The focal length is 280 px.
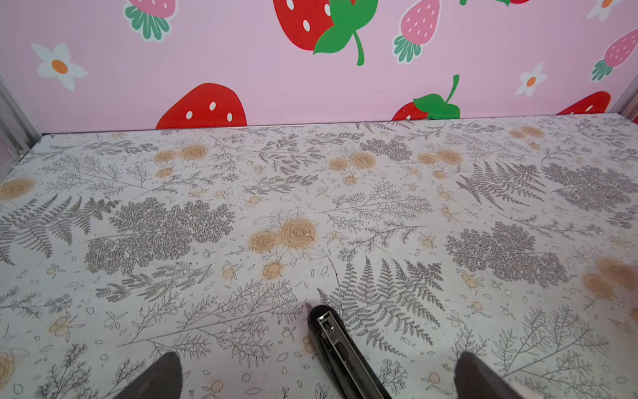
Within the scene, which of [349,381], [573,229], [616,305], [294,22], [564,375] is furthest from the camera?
[294,22]

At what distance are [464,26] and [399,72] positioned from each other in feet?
0.41

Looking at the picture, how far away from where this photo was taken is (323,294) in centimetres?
28.0

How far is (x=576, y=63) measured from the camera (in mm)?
565

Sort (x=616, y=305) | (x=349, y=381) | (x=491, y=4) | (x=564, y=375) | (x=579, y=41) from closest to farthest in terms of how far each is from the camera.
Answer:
(x=349, y=381), (x=564, y=375), (x=616, y=305), (x=491, y=4), (x=579, y=41)

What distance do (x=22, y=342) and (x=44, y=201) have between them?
0.18 meters

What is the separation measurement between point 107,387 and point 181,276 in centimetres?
9.7

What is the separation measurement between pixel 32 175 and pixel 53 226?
11.8cm

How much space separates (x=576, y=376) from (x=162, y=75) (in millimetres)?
619

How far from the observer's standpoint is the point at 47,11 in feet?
1.27

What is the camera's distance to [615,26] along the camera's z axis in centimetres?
53.1

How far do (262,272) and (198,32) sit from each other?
0.36m

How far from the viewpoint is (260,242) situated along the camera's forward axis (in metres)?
0.32

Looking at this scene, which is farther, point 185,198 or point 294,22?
point 294,22

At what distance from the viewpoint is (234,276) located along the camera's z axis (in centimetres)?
29.0

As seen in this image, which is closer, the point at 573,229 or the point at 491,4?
the point at 573,229

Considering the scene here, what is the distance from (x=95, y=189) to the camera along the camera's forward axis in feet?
1.22

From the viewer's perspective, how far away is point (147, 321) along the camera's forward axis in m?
0.25

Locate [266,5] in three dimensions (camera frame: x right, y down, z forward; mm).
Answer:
(-79, -270, 426)

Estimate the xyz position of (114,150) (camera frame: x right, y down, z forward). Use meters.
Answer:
(-0.312, -0.070, 0.432)

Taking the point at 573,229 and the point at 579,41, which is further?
the point at 579,41

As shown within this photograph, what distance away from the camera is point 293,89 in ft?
1.66

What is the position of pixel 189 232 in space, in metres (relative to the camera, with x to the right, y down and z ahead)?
(-0.151, 0.037, 0.328)
